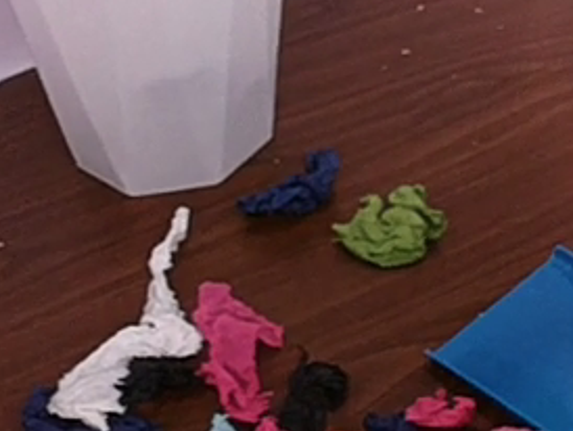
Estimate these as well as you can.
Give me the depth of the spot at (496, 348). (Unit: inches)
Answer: 15 in
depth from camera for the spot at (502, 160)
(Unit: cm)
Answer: 50 cm
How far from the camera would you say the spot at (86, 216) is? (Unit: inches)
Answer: 19 in
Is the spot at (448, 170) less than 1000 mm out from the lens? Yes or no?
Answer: Yes
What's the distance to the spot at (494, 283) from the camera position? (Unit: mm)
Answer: 423 mm
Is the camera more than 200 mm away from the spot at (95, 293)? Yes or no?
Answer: Yes
